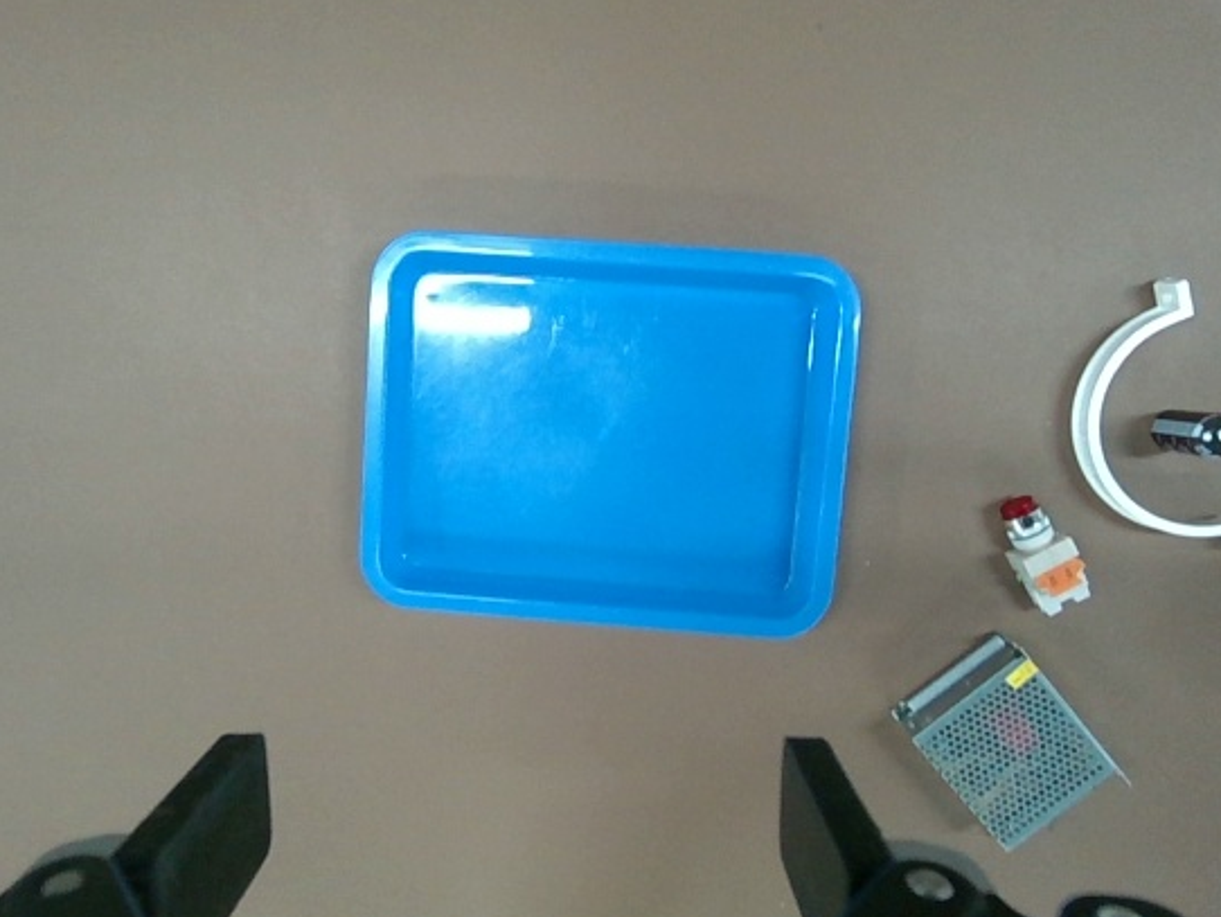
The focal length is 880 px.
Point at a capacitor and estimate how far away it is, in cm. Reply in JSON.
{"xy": [1190, 433], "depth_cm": 57.2}
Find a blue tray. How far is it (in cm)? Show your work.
Location: (609, 422)
Edge pixels: (369, 416), (845, 450)
Apparent size = sqrt((845 - 369)**2 + (450 - 416)**2) = 477 px
Real size ~ 33.0 cm
Depth = focal length * real size / apparent size = 880 * 33.0 / 477 = 60.9 cm
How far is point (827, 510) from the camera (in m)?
0.60
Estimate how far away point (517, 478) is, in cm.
63.4
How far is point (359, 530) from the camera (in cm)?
64.5
